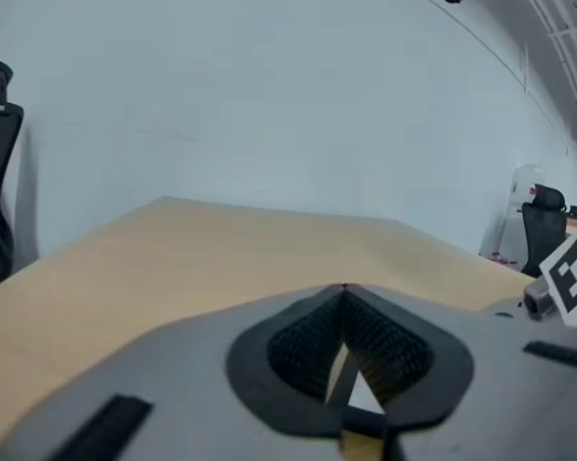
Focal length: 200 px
Need depth of the spot at (179, 212) from the camera. -> 57.6 cm
How much more remote from the camera is the spot at (362, 148) than the spot at (473, 262)? -> 30.0 cm
Estimate the camera's range to the spot at (451, 77). -> 63.9 cm
Who's farther from the camera here, the spot at (152, 221) or the spot at (355, 215)? -> the spot at (355, 215)
Guess how far the spot at (275, 142) is from the lens. -> 68.2 cm
